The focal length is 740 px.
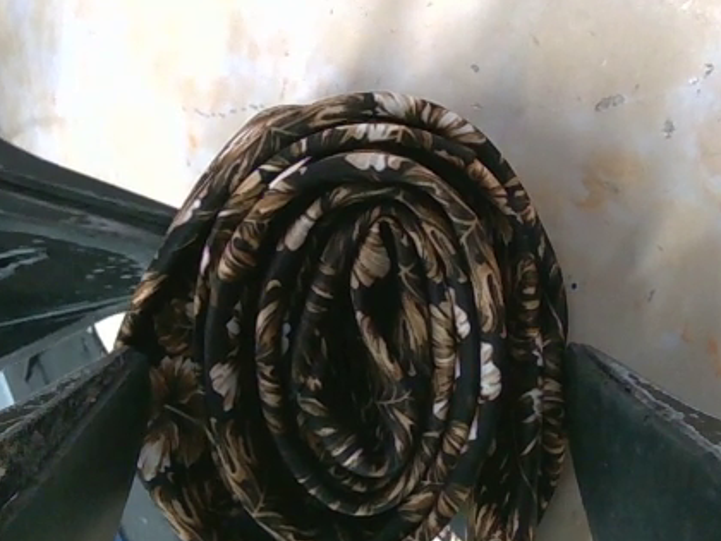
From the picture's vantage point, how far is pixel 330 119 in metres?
0.14

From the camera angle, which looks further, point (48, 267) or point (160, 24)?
point (160, 24)

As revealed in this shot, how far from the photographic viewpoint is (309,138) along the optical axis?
0.14m

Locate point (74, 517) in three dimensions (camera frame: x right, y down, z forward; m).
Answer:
(-0.043, 0.037, 0.111)

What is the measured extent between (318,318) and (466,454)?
36 mm

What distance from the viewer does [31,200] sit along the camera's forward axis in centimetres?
15.4

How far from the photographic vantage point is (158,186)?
0.29 meters

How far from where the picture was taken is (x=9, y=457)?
9.2 cm

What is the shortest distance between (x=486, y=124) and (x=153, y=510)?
0.768 feet

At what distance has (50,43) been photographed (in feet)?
1.20

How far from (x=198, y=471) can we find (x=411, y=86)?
101 mm

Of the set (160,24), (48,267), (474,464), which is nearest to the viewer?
(474,464)

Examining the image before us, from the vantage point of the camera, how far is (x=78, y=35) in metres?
0.34

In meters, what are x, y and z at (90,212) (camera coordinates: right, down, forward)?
(-0.058, -0.013, 0.160)

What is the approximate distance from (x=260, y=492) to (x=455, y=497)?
36 millimetres

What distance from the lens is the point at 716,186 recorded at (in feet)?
0.41

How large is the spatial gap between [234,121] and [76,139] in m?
0.14

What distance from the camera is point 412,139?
5.32 inches

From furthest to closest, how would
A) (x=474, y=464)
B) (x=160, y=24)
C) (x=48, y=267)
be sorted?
(x=160, y=24) > (x=48, y=267) > (x=474, y=464)

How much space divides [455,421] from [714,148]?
0.07 meters

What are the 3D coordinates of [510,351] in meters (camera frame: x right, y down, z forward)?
(0.027, 0.014, 0.132)

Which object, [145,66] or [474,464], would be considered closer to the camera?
[474,464]

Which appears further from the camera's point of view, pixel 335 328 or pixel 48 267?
pixel 48 267
